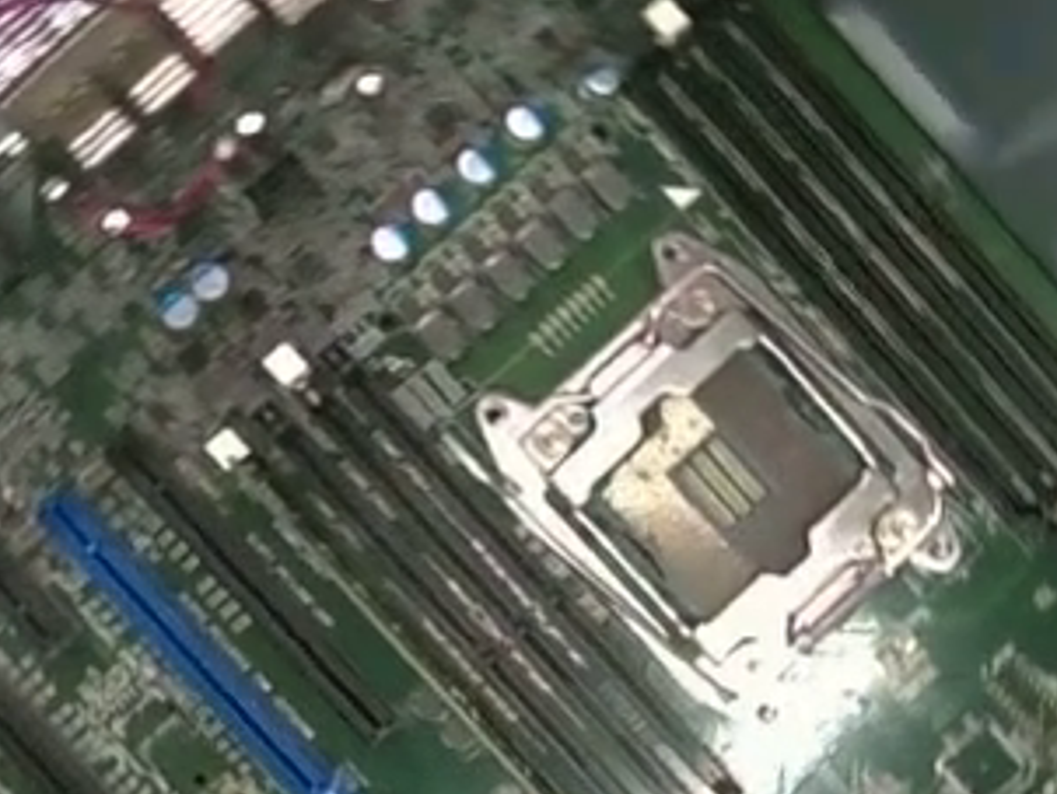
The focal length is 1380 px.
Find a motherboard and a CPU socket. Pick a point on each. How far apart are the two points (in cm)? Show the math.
Motherboard: pixel (516, 445), depth ≈ 32.1 cm
CPU socket: pixel (708, 466), depth ≈ 32.4 cm
Gap in the image plane ≈ 4.5 cm
Depth gap = 32.4 - 32.1 = 0.3 cm
Distance = √(gap in the image plane² + depth gap²) = √(4.5² + 0.3²) = 4.5 cm
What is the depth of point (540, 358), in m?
0.323
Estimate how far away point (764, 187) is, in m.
0.326
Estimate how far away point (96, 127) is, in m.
0.301
